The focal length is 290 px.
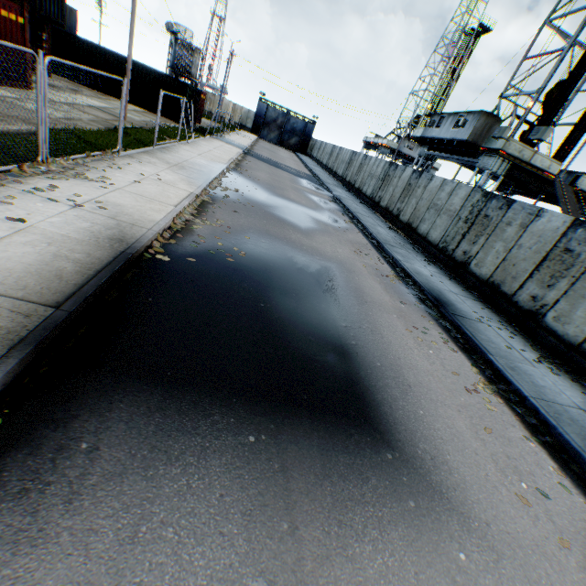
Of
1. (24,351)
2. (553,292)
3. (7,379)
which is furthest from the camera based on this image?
(553,292)

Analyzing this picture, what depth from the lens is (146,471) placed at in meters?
2.48

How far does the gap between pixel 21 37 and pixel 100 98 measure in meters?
8.40

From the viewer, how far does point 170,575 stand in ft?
6.57

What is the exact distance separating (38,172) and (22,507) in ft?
21.9

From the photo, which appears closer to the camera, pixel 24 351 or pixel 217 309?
pixel 24 351

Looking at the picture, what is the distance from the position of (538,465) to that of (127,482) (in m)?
5.45

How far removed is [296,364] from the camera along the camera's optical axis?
4309mm

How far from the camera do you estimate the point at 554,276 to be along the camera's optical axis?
28.2 feet

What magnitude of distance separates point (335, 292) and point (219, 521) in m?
5.29

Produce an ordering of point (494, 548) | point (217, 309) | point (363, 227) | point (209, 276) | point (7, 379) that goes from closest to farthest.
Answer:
point (7, 379)
point (494, 548)
point (217, 309)
point (209, 276)
point (363, 227)

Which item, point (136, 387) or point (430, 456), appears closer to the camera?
point (136, 387)

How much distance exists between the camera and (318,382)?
4.16 meters

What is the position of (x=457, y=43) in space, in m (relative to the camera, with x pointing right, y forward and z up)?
(26.24, 46.78, 39.84)

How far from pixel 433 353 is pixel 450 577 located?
4.07 meters

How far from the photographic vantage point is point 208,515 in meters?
2.37

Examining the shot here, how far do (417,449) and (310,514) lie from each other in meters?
1.83

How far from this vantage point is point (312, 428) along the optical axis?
3457 mm

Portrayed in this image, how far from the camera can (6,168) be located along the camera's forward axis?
5520 millimetres

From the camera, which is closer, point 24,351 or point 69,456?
point 69,456

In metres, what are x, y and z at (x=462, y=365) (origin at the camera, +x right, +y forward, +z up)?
(3.58, 6.18, -1.54)

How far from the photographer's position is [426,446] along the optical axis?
12.7 ft

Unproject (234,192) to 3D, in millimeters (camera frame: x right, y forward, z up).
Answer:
(-2370, 11945, 4088)
